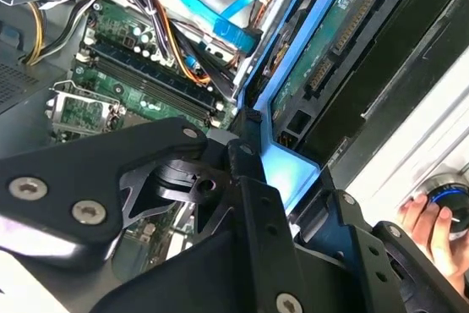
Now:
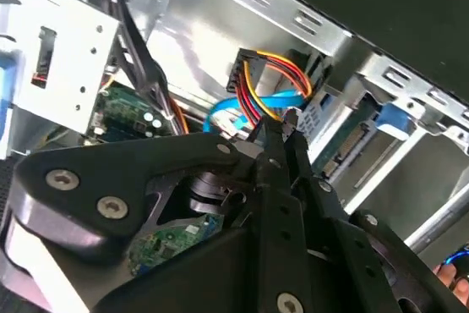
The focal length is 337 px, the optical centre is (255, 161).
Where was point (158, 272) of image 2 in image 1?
on the gripper
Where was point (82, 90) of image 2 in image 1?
out of view
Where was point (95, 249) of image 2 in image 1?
on the gripper
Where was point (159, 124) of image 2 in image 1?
[146, 39]
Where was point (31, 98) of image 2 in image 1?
out of view
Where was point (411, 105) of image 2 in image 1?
out of view
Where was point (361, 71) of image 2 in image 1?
out of view
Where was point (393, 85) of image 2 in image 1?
out of view
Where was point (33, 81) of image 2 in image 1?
out of view
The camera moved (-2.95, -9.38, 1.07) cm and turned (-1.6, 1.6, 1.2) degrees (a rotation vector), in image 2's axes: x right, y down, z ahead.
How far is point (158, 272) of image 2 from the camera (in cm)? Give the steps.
Match in image 1: it moves with the camera, so can't triangulate
Depth by eye ≈ 6.5 cm
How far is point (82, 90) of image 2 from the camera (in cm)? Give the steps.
Match in image 1: out of view, so can't triangulate
Depth by eye ≈ 15.3 cm
